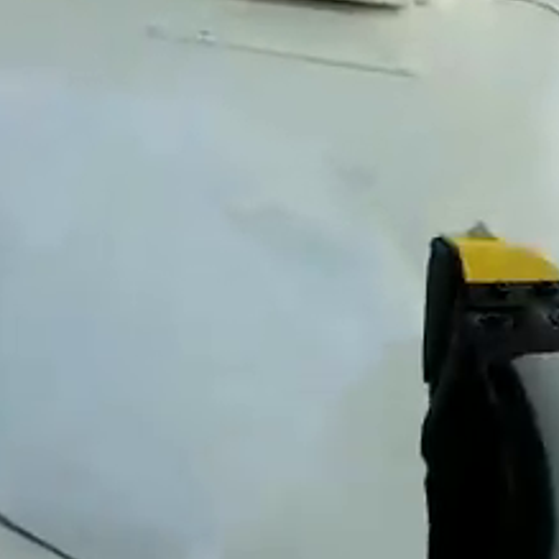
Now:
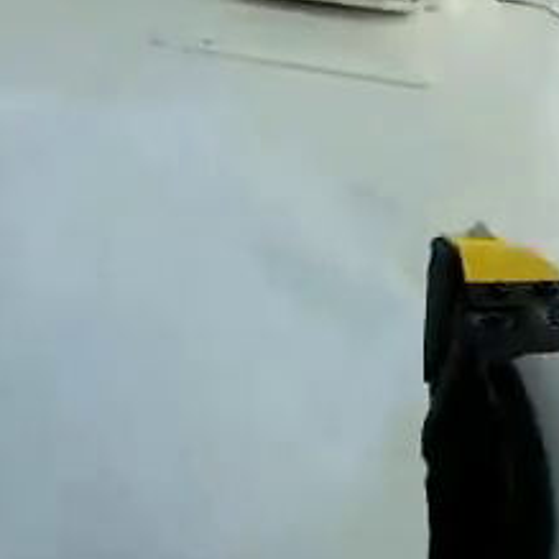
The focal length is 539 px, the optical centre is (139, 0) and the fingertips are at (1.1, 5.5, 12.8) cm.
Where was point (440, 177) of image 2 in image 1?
[430, 164]
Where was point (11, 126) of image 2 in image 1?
[16, 114]
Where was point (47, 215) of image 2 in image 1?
[50, 194]
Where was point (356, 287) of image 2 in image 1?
[347, 265]
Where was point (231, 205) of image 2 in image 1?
[227, 184]
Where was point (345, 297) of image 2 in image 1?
[336, 276]
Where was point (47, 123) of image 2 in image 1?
[51, 111]
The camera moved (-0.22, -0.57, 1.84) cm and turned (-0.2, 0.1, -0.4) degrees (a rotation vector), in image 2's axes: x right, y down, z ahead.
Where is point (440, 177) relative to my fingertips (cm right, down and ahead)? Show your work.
Match in image 1: (430, 164)
Lens distortion: too large to triangulate
Depth by eye: about 30.1 cm
Right of the camera: about 19.8 cm
Down from the camera: about 11.7 cm
Offset = (right, down, depth) - fingertips = (19.8, 11.7, 30.1) - (1.1, 5.5, 12.8) = (18.7, 6.2, 17.3) cm
If I closed now, would that point be between the fingertips? no
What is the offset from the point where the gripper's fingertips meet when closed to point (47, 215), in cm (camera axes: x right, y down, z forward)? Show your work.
Match in image 1: (50, 194)
Lens distortion: too large to triangulate
Depth by eye: about 27.3 cm
Right of the camera: about -5.0 cm
Down from the camera: about 11.7 cm
Offset = (right, down, depth) - fingertips = (-5.0, 11.7, 27.3) - (1.1, 5.5, 12.8) = (-6.1, 6.2, 14.5) cm
If I closed now, would that point be between the fingertips? no
